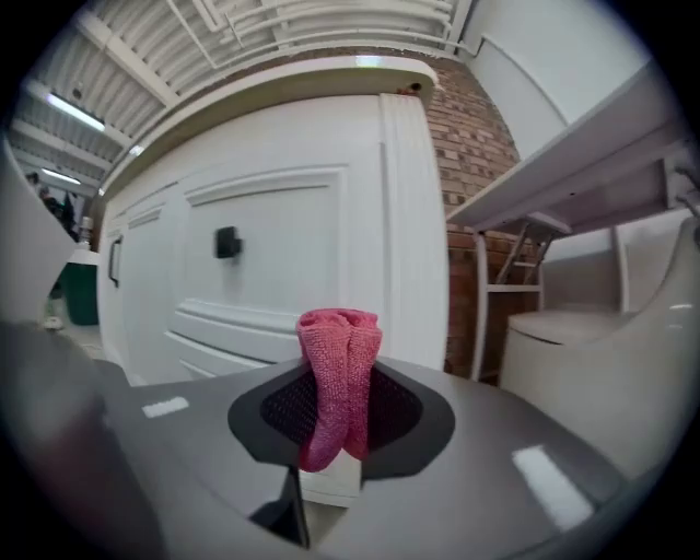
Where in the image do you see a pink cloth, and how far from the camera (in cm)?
(336, 368), 7.8 cm
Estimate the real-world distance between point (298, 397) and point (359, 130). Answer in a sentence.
The vector from point (298, 397) to point (359, 130) has a length of 23.3 cm.
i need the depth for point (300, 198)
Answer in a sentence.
Relative to the camera, point (300, 198) sits at a depth of 14.9 cm.
